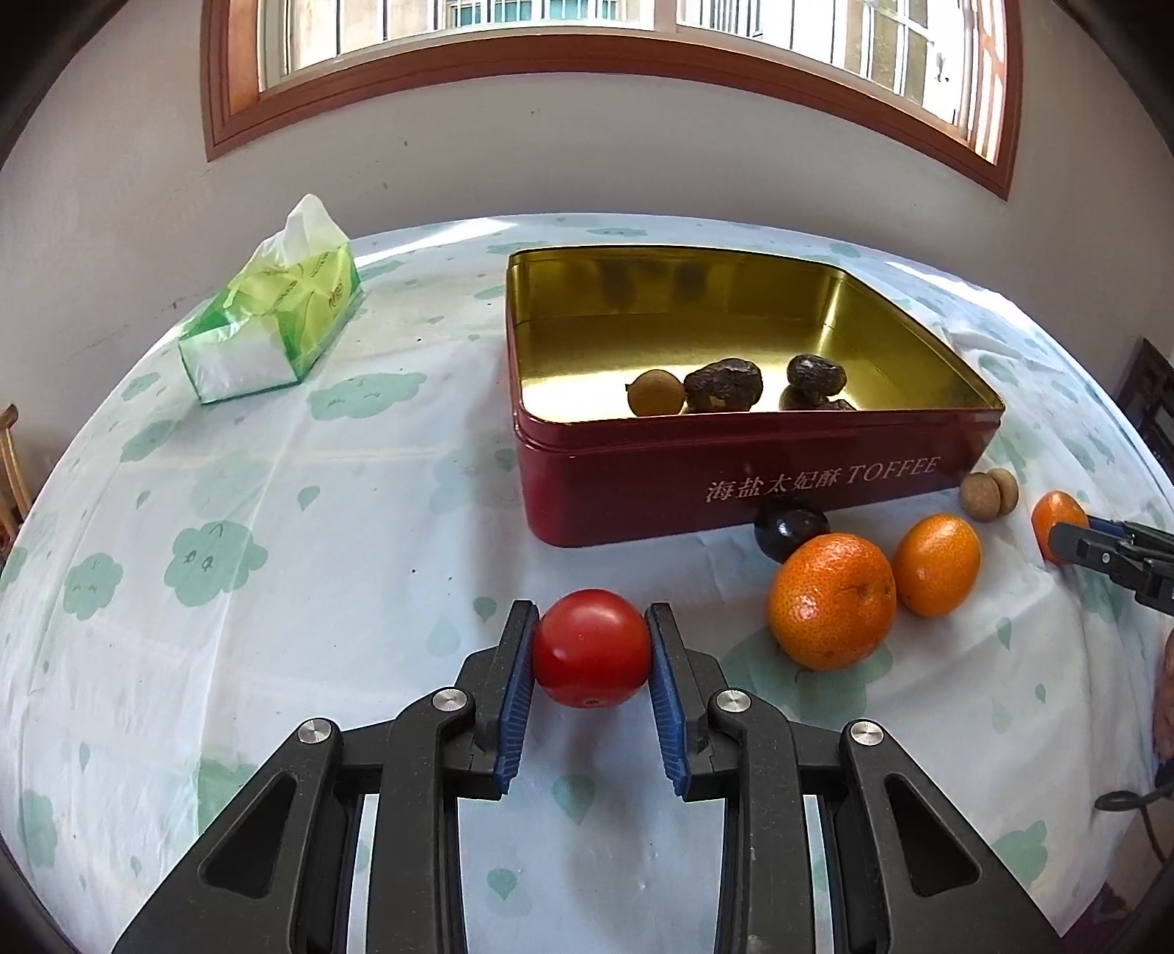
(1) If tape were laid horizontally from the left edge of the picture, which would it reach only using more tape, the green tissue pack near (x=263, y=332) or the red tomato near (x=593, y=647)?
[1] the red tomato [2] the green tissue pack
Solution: 1
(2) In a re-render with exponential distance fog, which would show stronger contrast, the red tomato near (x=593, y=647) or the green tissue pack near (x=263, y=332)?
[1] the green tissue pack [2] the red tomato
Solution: 2
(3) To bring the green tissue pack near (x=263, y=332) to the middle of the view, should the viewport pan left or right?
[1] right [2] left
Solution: 2
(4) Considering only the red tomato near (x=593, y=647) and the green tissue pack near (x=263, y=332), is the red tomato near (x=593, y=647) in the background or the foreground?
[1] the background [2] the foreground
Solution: 2
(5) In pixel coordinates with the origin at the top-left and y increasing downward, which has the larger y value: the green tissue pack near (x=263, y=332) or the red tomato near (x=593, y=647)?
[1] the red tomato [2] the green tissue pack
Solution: 1
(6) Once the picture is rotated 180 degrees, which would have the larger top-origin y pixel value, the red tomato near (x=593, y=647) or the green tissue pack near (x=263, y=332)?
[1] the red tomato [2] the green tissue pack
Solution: 2
